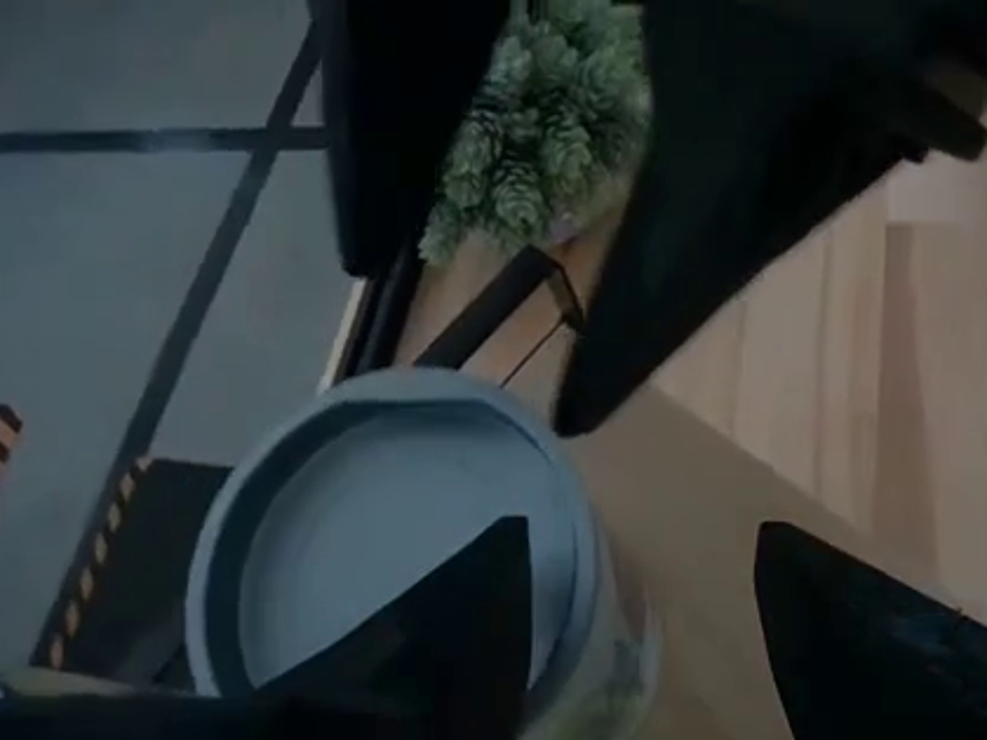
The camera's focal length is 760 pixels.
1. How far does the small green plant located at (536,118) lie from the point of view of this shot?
31.9 cm
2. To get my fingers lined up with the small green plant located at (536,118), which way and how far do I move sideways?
left by 3.4 cm
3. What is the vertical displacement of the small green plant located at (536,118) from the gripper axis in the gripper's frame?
up by 7.0 cm
